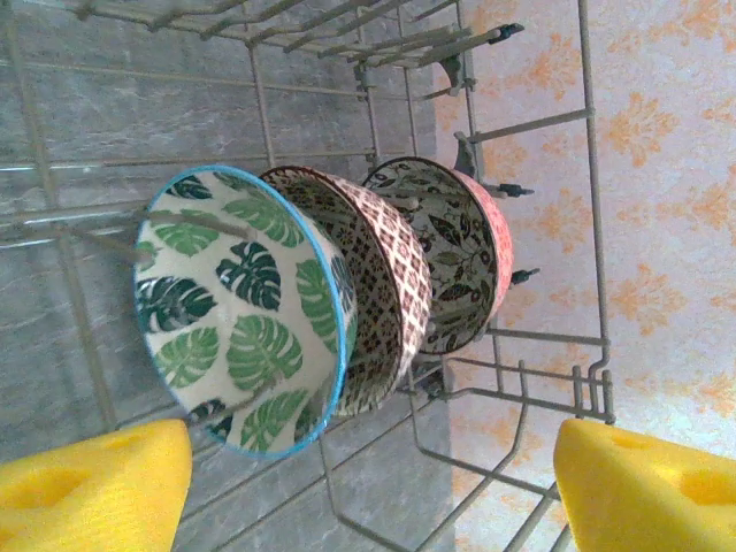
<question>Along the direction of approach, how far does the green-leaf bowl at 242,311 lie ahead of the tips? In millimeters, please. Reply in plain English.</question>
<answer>The forward offset of the green-leaf bowl at 242,311 from the gripper's fingertips along the approach axis is 137mm.</answer>
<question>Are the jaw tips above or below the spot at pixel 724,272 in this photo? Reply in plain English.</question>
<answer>The jaw tips appear below the spot at pixel 724,272 in the photo.</answer>
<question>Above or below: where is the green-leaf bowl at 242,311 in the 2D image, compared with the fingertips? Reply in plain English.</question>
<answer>The green-leaf bowl at 242,311 appears above the fingertips in the 2D image.</answer>
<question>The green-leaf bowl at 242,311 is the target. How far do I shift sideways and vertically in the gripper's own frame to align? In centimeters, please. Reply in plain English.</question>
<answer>The sideways and vertical offset from the gripper's axis to the green-leaf bowl at 242,311 is 7.0cm left and 5.0cm down.</answer>
